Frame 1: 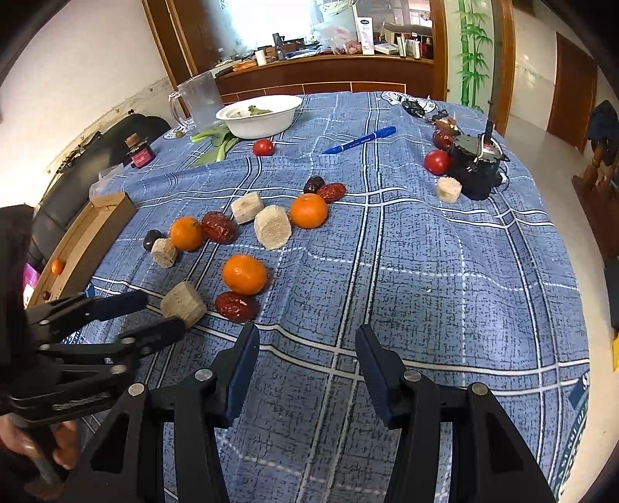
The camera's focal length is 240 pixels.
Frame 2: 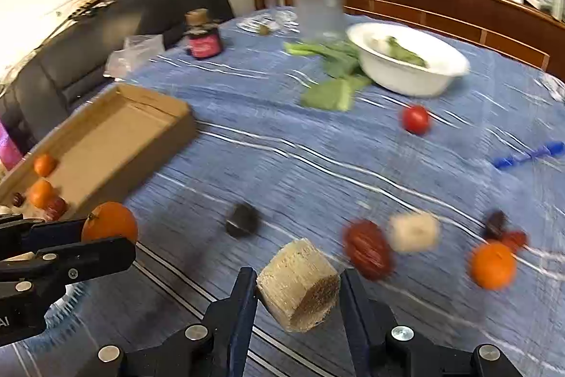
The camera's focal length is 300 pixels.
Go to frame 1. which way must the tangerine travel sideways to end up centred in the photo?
right

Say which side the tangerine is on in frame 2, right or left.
right

